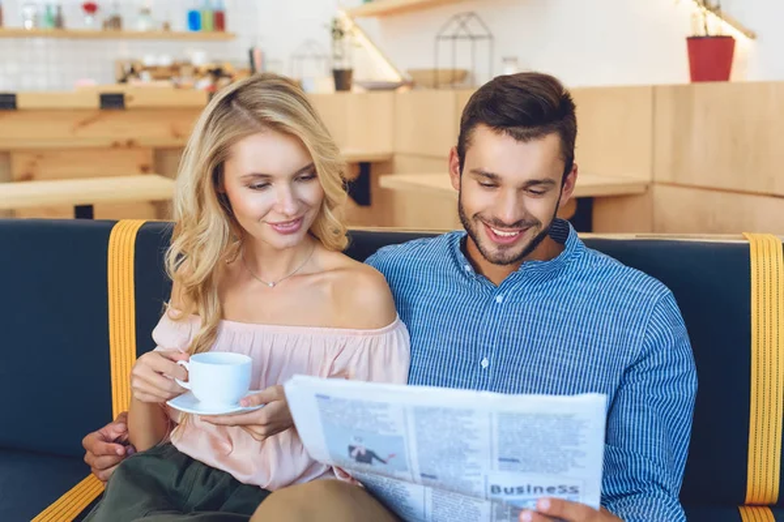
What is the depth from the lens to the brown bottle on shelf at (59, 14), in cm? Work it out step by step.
Edge pixels: (59, 3), (59, 28)
Physical span parallel to the image plane ~ 18.6 cm
Apparent span = 28 - 3 = 25 px
Focal length ~ 960 px
Depth = focal length * physical span / apparent span = 960 * 18.6 / 25 = 714.2 cm
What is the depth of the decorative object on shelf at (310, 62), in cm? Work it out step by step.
Edge pixels: (310, 39), (310, 92)
Physical span parallel to the image plane ~ 40.0 cm
Apparent span = 92 - 39 = 53 px
Depth = focal length * physical span / apparent span = 960 * 40.0 / 53 = 724.5 cm
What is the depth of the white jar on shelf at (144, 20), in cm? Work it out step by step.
Edge pixels: (145, 6), (145, 30)
Physical span parallel to the image plane ~ 18.3 cm
Apparent span = 30 - 6 = 24 px
Depth = focal length * physical span / apparent span = 960 * 18.3 / 24 = 732.0 cm
